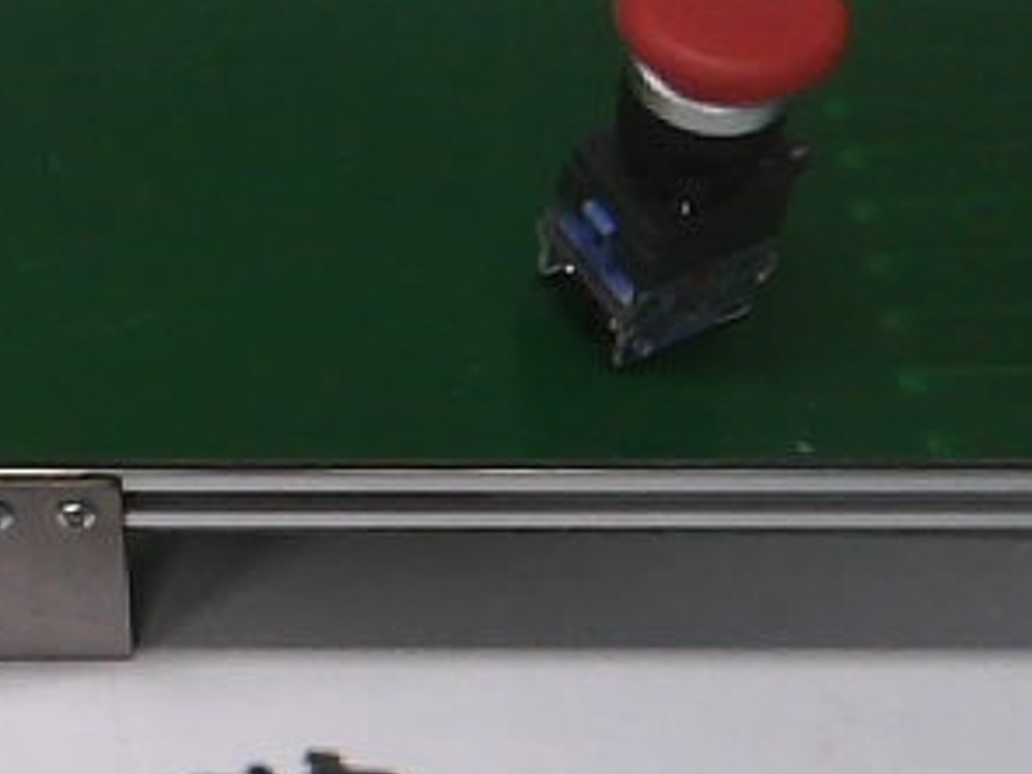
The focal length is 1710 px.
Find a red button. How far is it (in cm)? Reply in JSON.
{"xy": [729, 12], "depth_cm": 28.4}
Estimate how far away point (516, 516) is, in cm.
33.1
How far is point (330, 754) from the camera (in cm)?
36.3
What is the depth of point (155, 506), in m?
0.326
